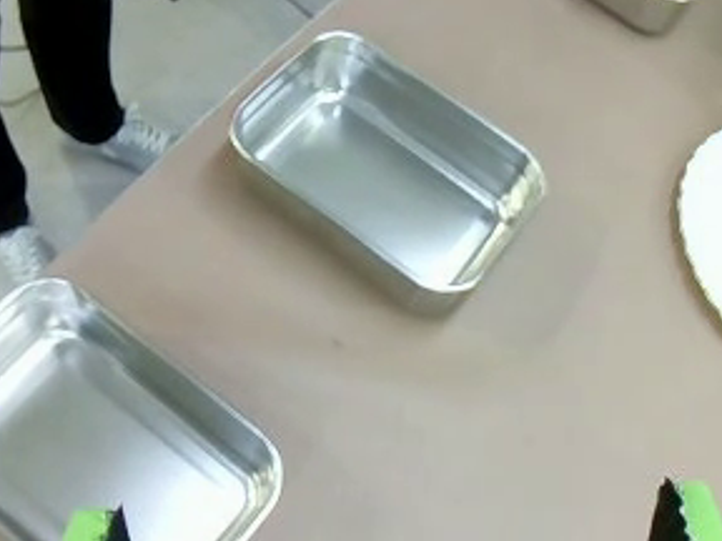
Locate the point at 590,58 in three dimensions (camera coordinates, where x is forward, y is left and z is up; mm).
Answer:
(702, -185, 170)

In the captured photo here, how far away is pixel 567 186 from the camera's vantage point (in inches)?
25.22

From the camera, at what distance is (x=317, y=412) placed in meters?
0.53

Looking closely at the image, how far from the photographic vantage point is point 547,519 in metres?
0.53

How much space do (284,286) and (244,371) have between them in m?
0.06

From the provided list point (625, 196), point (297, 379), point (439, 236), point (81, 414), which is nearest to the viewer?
point (81, 414)

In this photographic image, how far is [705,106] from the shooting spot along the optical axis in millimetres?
705

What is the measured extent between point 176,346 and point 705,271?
14.40 inches

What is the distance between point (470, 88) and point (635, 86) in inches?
5.66

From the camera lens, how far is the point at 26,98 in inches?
63.03

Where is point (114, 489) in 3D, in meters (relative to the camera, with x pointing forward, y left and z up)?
(0.489, 0.138, -0.124)

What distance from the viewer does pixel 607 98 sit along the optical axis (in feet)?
2.25

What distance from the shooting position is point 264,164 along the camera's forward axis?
54.1cm

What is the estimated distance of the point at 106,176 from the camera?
156.5cm

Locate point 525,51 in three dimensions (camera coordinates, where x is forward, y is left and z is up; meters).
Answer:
(0.694, -0.130, 0.172)

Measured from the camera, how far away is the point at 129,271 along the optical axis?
1.799 ft

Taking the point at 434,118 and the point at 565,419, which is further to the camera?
the point at 434,118

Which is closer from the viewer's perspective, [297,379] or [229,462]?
[229,462]

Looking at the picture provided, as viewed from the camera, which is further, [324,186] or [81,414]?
[324,186]

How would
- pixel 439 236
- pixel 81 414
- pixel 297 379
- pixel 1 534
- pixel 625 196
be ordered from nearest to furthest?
pixel 1 534, pixel 81 414, pixel 297 379, pixel 439 236, pixel 625 196

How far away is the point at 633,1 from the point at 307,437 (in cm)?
44.0

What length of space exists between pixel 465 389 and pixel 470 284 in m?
0.07

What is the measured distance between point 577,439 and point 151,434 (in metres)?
0.26
